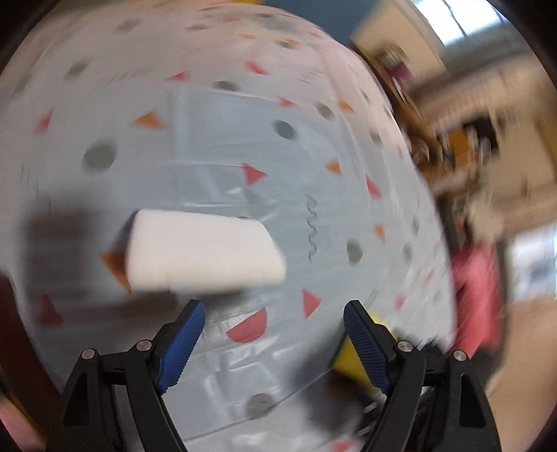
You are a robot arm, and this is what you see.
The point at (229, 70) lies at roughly 0.21 metres from the camera.
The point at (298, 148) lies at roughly 0.23 metres from the camera.
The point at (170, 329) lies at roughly 0.08 metres from the camera.
